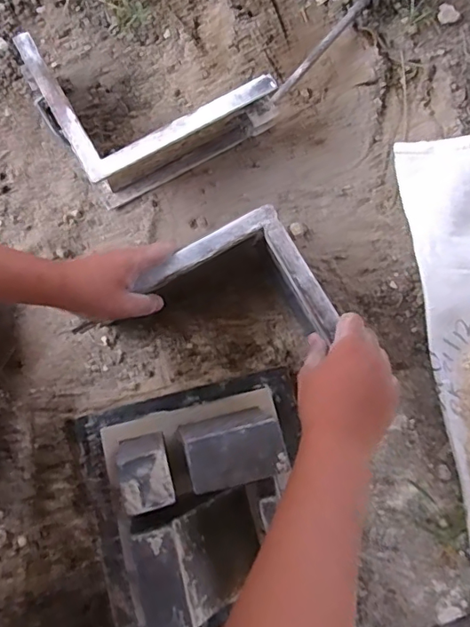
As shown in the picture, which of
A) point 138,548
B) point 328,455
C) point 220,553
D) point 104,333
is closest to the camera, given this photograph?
point 328,455

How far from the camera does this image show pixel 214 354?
0.64 m

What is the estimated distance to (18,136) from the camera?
629mm

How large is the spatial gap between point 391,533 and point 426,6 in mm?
683

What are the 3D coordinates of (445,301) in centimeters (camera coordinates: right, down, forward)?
(24.8, -2.1, 64.7)

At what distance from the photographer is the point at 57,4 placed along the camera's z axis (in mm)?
636

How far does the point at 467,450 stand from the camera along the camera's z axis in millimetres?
668

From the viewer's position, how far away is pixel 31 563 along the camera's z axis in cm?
58.5

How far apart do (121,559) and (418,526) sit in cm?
33.8

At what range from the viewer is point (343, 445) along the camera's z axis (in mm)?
448

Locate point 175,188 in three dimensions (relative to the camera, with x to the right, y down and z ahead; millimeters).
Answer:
(-79, -167, 650)

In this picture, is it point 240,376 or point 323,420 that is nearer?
point 323,420

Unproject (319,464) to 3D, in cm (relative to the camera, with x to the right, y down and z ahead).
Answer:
(6.4, 11.6, 44.2)

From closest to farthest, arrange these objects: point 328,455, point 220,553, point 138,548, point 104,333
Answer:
point 328,455
point 138,548
point 220,553
point 104,333

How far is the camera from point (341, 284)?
66.7 cm

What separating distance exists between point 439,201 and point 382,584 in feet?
1.47

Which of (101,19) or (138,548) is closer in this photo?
(138,548)

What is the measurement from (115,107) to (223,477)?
1.569ft

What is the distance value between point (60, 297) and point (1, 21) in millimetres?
448

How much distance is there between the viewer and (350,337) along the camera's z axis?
515mm

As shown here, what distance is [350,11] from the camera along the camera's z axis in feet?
2.12

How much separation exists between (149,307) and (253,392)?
0.539ft

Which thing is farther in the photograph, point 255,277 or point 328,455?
point 255,277
